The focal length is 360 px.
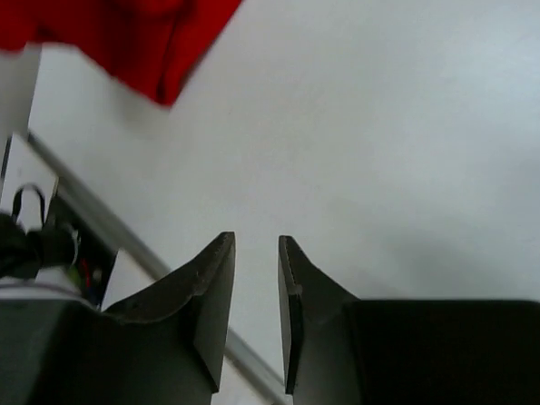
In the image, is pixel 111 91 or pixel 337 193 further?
pixel 111 91

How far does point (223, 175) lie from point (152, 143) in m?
0.131

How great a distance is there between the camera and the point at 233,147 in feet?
1.225

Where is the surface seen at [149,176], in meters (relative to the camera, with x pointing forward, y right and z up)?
(0.455, -0.155, 0.033)

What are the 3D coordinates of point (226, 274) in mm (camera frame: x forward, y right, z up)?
(133, -16, -27)

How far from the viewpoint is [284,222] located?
0.338m

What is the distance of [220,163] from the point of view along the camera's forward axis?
38.5cm

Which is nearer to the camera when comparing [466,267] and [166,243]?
[466,267]

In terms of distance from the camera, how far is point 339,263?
1.003ft

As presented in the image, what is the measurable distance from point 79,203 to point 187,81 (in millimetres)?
290

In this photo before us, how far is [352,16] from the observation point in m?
0.297

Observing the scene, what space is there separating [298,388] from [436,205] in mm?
215

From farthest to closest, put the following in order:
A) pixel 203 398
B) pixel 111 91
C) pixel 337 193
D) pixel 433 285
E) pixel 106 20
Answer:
1. pixel 111 91
2. pixel 106 20
3. pixel 337 193
4. pixel 433 285
5. pixel 203 398

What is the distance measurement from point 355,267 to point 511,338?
273 mm

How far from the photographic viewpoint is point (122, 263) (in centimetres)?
48.9

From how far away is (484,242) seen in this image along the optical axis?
0.798ft

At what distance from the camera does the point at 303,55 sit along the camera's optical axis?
324 mm

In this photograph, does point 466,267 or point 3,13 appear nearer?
point 466,267

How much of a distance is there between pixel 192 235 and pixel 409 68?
27.9 centimetres

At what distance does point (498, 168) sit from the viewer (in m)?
0.238

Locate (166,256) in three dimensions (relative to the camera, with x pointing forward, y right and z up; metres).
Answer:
(0.439, -0.128, -0.067)

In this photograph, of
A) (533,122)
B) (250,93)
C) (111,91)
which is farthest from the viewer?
(111,91)

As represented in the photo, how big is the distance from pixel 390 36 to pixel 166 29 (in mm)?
250
